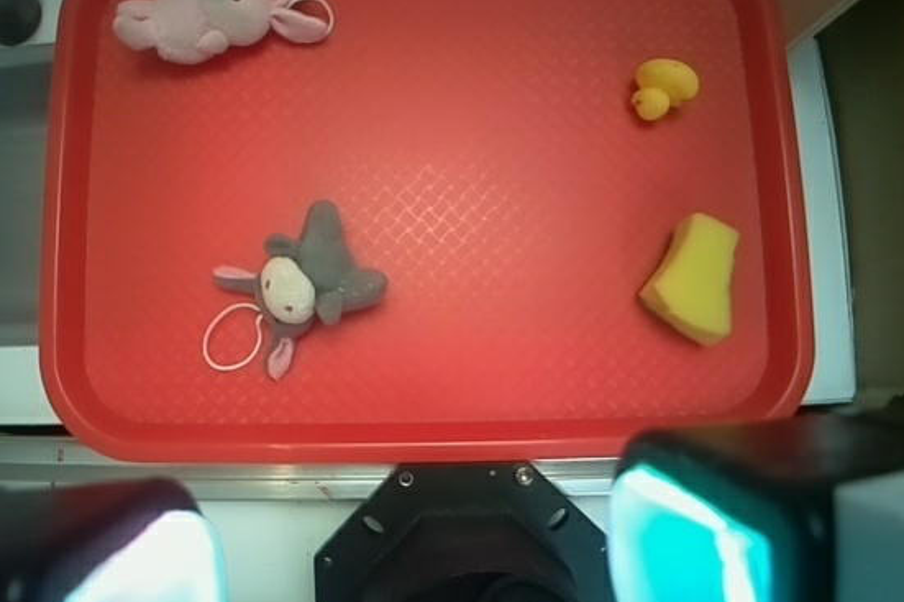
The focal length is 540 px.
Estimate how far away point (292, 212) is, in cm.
28.7
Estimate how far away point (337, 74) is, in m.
0.293
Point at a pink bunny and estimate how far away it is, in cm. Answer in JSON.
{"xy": [204, 13], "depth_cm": 27.0}
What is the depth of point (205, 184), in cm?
28.7
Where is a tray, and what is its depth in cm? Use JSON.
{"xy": [463, 419], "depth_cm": 28.3}
